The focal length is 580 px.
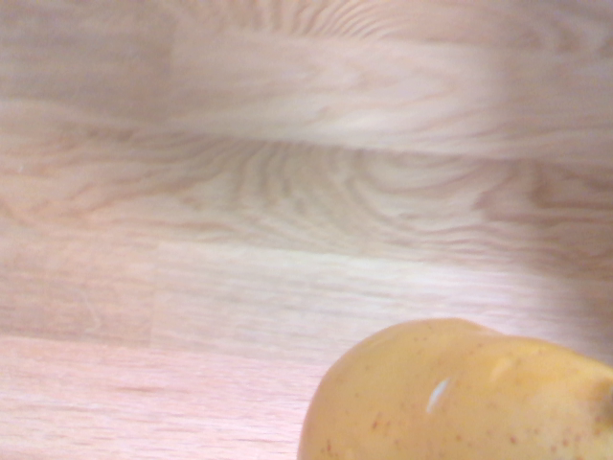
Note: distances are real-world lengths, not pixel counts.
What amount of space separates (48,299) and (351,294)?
0.138 m

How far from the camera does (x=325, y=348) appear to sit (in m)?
0.264

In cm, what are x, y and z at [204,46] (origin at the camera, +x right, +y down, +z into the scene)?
(-4.7, -8.1, 26.6)

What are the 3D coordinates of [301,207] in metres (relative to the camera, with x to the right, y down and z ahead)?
(-0.003, -0.008, 0.265)

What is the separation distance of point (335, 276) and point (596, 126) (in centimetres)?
13.5

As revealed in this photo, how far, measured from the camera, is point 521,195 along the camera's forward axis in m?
0.263

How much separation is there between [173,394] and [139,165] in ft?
0.346

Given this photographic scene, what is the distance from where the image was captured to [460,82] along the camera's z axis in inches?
10.37

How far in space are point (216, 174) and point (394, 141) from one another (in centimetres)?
8.2

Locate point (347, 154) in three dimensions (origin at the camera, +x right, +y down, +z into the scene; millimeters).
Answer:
(18, -32, 264)

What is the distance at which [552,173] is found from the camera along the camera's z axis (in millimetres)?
263

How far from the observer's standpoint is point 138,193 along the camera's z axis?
0.266 meters

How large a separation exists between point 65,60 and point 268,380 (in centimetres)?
17.3

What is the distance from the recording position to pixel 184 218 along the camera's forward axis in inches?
10.47

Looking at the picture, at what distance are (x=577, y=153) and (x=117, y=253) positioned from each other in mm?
212

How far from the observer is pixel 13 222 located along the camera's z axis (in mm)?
268

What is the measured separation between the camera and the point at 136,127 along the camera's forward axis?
0.873 feet

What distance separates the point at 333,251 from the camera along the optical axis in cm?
26.5
